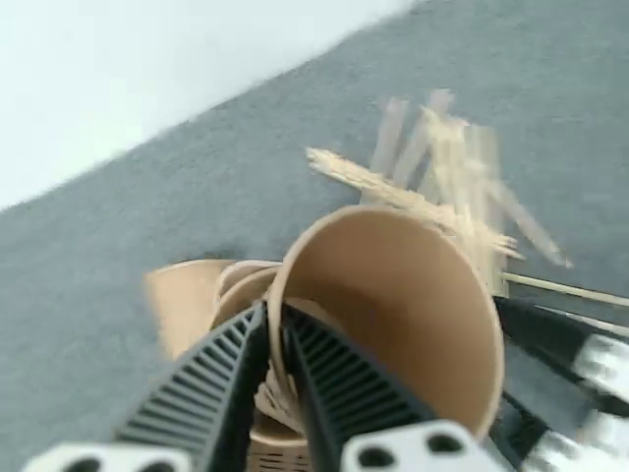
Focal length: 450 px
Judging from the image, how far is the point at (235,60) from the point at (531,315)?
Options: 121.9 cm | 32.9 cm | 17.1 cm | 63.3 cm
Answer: 32.9 cm
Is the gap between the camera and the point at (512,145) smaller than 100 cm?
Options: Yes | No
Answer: Yes
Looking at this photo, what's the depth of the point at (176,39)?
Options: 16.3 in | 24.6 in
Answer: 16.3 in
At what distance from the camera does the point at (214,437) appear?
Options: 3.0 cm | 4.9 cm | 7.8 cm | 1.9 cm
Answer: 7.8 cm
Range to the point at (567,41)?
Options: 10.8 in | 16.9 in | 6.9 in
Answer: 16.9 in
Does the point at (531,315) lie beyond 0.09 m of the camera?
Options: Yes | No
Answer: Yes
